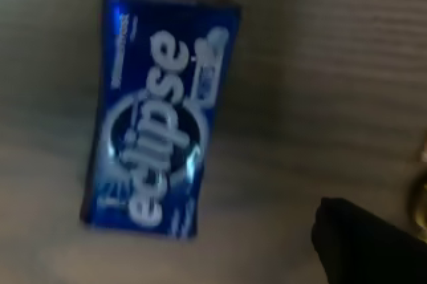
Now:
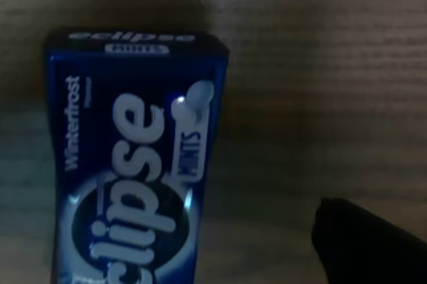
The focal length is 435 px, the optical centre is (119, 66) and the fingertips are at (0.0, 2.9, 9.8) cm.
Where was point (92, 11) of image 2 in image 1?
out of view
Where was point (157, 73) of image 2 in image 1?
[186, 18]
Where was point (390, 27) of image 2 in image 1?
[375, 8]
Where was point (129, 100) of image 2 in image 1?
[164, 36]
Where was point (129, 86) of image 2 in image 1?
[165, 25]
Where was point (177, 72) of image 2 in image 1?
[201, 18]
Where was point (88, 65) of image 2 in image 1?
[136, 7]
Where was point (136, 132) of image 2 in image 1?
[167, 62]
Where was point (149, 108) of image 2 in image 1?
[178, 43]
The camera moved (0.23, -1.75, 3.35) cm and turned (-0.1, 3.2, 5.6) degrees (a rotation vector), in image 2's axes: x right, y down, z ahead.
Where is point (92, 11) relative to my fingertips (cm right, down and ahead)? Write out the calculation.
Same point in image 1: out of view, so can't triangulate
Depth by eye ~ 11.5 cm
Right of the camera = (x - centre x) * depth / focal length = (92 - 119) * 11.5 / 435 = -0.7 cm
Down from the camera = (y - centre y) * depth / focal length = (11 - 66) * 11.5 / 435 = -1.5 cm
Offset = (right, down, depth) - fingertips = (-0.7, -1.5, 11.5) - (0.0, 2.9, 9.8) = (-0.7, -4.4, 1.7) cm
Between the fingers? no
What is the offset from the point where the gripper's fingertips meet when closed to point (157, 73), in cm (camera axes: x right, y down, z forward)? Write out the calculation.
Same point in image 1: (186, 18)
Lens distortion: small
Corrected for the turn = (186, 18) rotated by (0.1, -3.2, -5.6) degrees = (156, 12)
Parallax in y = 12 - 73 = -61 px
Pixels from centre = 12 - 66 = -54 px
Depth = (focal length * move down - pixels from centre * move ahead) / parallax = (435 * (-1.75) - (-54) * 3.35) / (-61) = (-761.25 - (-180.9)) / (-61) = -580.35 / (-61) = 9.5 cm
Right of the camera = (x - centre x) * depth / focal length = (157 - 119) * 9.5 / 435 = 0.8 cm
Down from the camera = (y - centre y) * depth / focal length = (73 - 66) * 9.5 / 435 = 0.2 cm
Offset = (right, down, depth) - fingertips = (0.8, 0.2, 9.5) - (0.0, 2.9, 9.8) = (0.8, -2.7, -0.3) cm
Between the fingers? no
